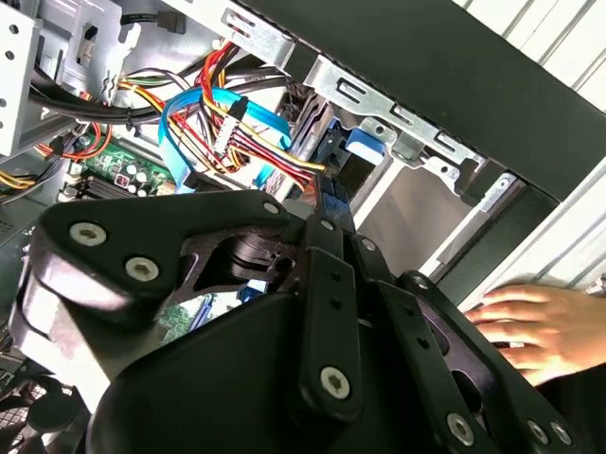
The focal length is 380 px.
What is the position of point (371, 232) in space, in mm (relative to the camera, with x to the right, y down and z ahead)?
(60, 6, 323)

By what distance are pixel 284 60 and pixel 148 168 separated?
0.22 m

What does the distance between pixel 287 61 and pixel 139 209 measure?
0.09 meters

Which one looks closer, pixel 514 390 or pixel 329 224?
pixel 514 390

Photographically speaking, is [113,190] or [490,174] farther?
[113,190]

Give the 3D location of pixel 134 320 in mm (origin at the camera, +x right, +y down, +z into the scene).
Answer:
(-31, 18, 69)

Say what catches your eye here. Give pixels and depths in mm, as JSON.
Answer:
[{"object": "case", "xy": [492, 67], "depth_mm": 136}]

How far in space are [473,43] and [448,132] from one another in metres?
0.03

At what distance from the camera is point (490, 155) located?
6.01 inches

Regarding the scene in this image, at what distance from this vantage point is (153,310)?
69mm

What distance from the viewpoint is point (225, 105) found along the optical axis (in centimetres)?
19.6

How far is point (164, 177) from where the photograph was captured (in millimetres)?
325

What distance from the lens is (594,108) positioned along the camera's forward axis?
0.472 ft

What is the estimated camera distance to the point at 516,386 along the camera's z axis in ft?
0.30

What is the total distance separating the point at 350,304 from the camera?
3.39 inches

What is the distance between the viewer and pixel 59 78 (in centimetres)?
25.0

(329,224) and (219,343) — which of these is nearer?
(219,343)

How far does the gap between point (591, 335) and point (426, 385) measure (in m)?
0.42
